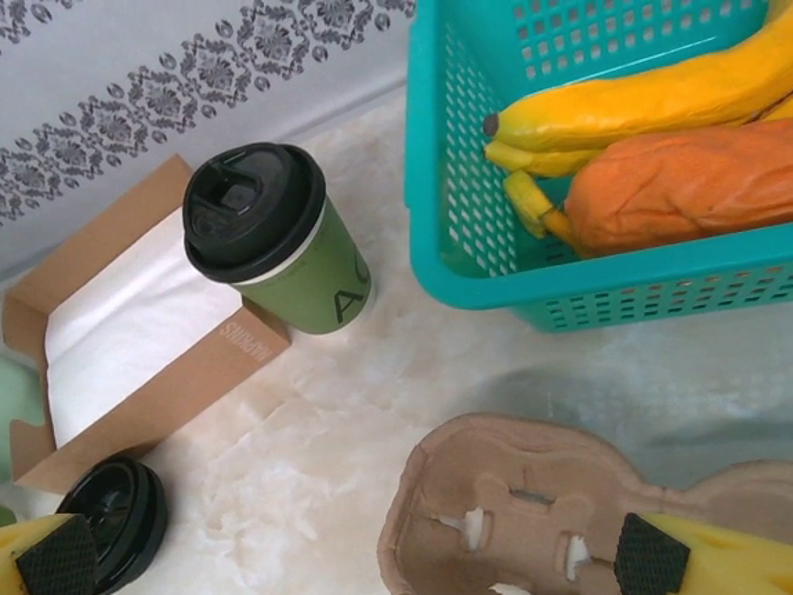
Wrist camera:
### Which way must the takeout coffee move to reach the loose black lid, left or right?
Left

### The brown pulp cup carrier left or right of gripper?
Right

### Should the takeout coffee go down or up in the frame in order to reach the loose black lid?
Down

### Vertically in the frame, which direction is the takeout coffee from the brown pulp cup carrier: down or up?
Up

